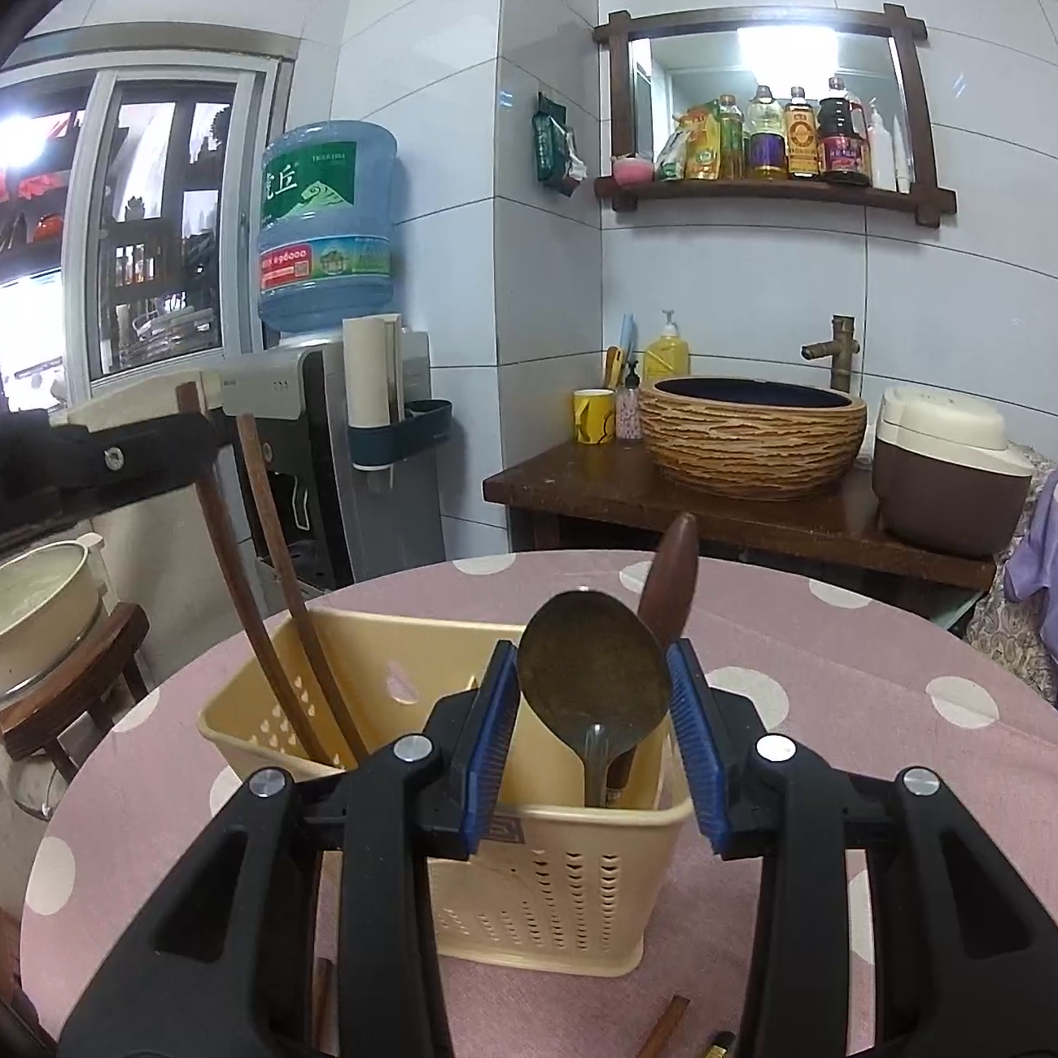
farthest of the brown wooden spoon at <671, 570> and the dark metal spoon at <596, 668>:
The brown wooden spoon.
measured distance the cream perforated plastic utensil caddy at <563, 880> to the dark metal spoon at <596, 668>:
6.3 centimeters.
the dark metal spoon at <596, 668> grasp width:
3.6 centimeters.
